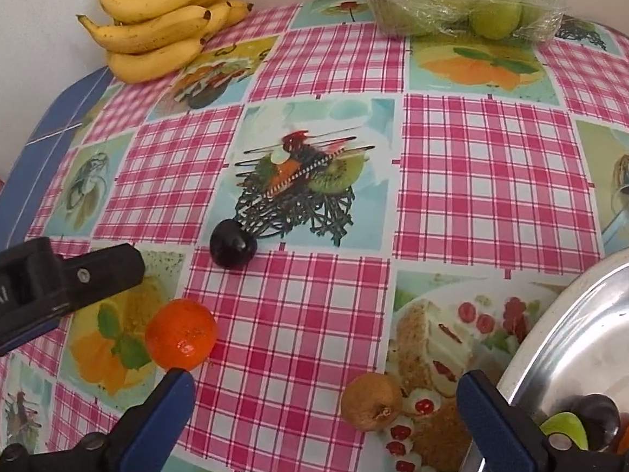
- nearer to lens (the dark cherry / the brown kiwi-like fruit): The brown kiwi-like fruit.
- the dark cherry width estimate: 2.7 cm.
